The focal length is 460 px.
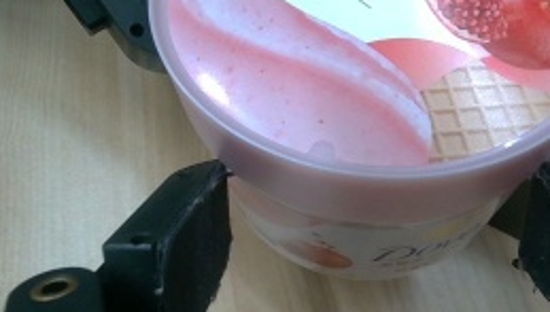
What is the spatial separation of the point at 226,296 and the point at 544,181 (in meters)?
0.13

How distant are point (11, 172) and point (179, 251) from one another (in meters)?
0.17

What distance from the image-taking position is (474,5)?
77 mm

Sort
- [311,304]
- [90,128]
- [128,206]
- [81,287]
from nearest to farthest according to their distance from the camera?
[81,287] → [311,304] → [128,206] → [90,128]

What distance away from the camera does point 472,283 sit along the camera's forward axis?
18.1cm

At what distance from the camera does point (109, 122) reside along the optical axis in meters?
0.23

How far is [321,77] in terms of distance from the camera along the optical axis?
0.08 meters

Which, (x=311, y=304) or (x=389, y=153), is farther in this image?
(x=311, y=304)

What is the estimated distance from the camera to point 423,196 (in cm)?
7.0

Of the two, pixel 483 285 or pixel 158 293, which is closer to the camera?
pixel 158 293

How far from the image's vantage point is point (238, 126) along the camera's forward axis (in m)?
0.07

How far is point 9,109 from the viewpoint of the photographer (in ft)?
0.75

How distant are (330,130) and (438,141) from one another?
0.02 m

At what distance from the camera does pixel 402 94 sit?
7.2 cm

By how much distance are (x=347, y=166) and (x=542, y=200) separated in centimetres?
4.2

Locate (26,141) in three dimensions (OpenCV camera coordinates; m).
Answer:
(-0.109, -0.006, 0.219)

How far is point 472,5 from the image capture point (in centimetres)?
7.7

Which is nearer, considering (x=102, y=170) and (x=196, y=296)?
(x=196, y=296)

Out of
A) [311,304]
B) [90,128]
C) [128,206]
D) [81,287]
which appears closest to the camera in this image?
[81,287]

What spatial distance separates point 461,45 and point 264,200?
46 millimetres

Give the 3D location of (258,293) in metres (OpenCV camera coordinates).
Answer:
(-0.006, 0.054, 0.181)

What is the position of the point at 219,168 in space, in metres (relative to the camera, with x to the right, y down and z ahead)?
(-0.010, 0.002, 0.090)
